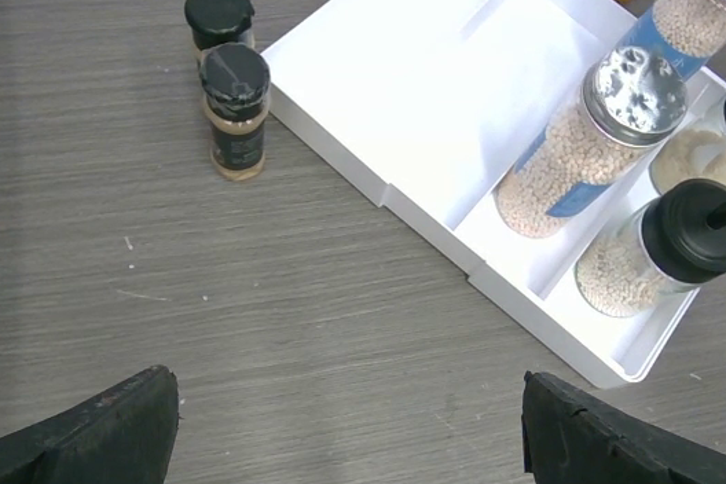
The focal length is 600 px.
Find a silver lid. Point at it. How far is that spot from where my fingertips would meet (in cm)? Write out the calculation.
Where the fingertips would meet: pixel (348, 381), depth ≈ 14.9 cm
Silver lid: pixel (631, 87), depth ≈ 32.3 cm
Ahead = object depth - fingertip depth = 32.3 - 14.9 = 17.4 cm
Right of the fingertips ≈ 15.2 cm
Down from the fingertips ≈ -14.0 cm
Total distance = √(ahead² + right² + down²) = √(17.4² + 15.2² + (-14.0)²) = 27.0 cm
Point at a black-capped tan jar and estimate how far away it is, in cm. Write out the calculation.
Position in the image: (235, 72)
Edges: (205, 114), (269, 109)
Apparent span = √((269 - 205)² + (114 - 109)²) = 64 px
Physical span ≈ 3.9 cm
Depth = focal length · physical span / apparent span = 600 · 3.9 / 64 = 36.6 cm
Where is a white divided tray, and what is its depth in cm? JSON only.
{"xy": [425, 72], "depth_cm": 48.7}
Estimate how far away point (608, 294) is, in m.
0.429
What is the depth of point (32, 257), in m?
0.405
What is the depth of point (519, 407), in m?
0.426
